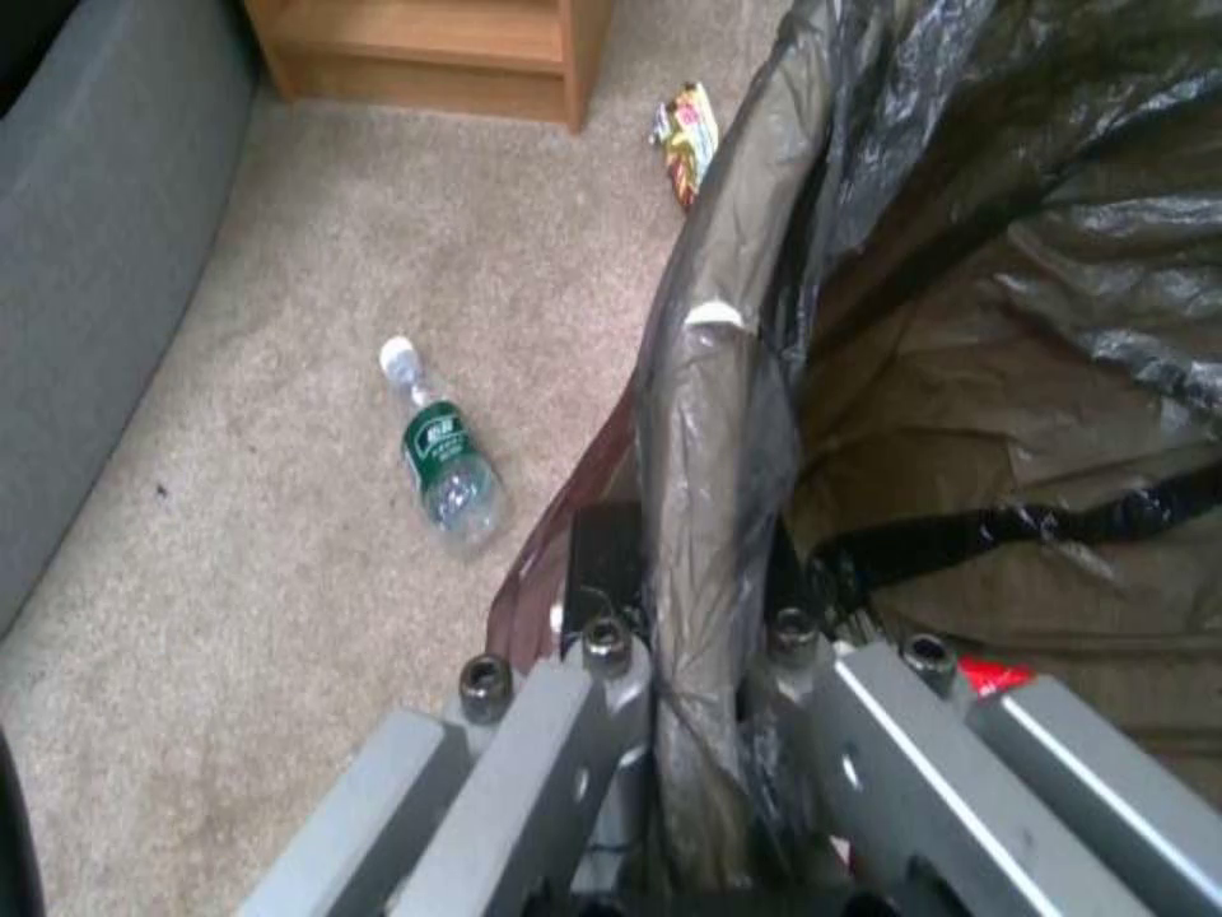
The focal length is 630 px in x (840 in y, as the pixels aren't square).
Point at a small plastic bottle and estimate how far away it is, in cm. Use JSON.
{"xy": [456, 479], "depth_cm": 53.5}
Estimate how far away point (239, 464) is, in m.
0.621
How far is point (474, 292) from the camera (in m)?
0.686
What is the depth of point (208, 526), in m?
0.591
